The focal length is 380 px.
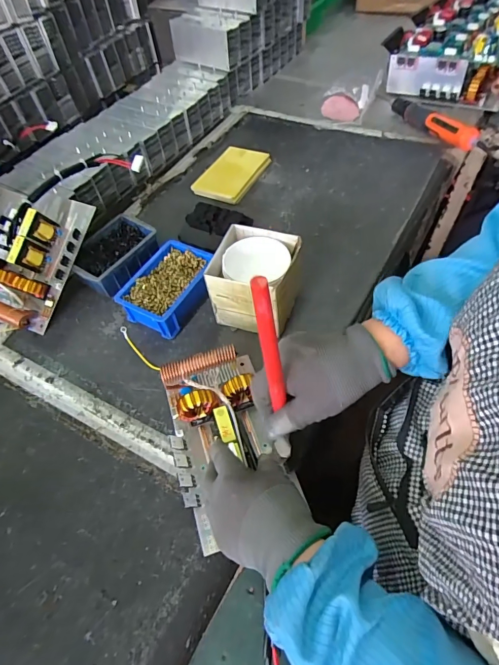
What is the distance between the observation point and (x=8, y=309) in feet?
1.935

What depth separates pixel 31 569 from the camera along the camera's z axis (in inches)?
16.74

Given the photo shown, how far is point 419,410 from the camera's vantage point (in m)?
0.347

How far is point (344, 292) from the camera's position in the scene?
2.013 ft

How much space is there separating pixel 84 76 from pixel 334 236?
3.127 feet

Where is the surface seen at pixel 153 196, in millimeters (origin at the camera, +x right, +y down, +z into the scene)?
(-204, -289, 815)

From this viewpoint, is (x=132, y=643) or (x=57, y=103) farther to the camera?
(x=57, y=103)

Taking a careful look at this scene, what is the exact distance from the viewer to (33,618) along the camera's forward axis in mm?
396

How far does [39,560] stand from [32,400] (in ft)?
0.715

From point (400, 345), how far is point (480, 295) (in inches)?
4.10

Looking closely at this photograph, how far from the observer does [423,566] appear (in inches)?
9.64

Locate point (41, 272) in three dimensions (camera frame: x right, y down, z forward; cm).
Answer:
(-35.3, -10.2, 65.0)

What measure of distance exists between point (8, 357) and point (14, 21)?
2.827ft

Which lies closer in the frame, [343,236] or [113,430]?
[113,430]

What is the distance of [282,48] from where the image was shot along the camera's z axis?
1.112 m

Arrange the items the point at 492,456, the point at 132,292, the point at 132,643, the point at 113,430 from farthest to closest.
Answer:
the point at 132,292 > the point at 113,430 > the point at 132,643 > the point at 492,456

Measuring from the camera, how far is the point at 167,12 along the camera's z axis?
1.161m

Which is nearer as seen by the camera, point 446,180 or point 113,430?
point 113,430

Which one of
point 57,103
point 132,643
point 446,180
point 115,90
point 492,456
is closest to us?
point 492,456

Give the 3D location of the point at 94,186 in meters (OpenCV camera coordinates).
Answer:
(-0.311, -0.292, 0.764)

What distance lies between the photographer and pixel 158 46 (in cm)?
124.7

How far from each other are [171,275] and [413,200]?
47.6 centimetres

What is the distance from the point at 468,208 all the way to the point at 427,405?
1.031 meters
